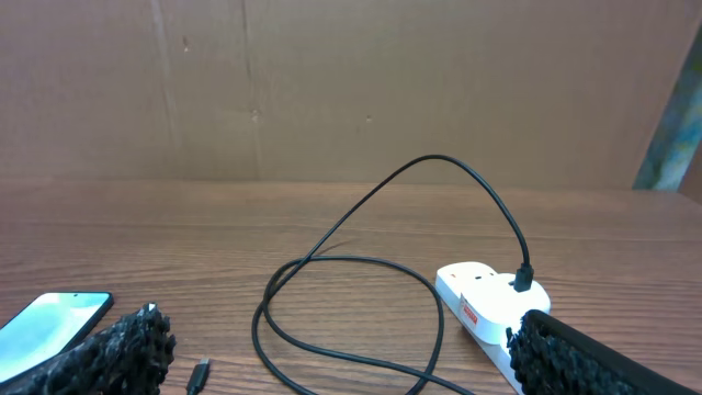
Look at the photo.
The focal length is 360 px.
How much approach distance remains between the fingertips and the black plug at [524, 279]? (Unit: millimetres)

approximately 162 millimetres

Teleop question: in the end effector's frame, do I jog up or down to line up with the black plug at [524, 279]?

down

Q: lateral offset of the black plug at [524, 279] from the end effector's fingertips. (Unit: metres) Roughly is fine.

0.14 metres right

